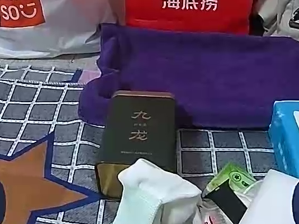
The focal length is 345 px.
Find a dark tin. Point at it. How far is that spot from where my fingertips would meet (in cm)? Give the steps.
Where the fingertips would meet: pixel (149, 171), depth ≈ 13.1 cm
Dark tin: pixel (138, 140), depth ≈ 35.1 cm
Ahead = object depth − fingertip depth = 35.1 − 13.1 = 22.0 cm
Right of the fingertips ≈ -1.2 cm
Down from the fingertips ≈ 2.6 cm
Total distance = √(ahead² + right² + down²) = √(22.0² + (-1.2)² + 2.6²) = 22.2 cm
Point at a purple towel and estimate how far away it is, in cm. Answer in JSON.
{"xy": [211, 78], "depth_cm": 54.4}
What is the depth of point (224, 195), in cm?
32.4
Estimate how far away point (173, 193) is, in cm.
28.2
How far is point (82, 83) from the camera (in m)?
0.534
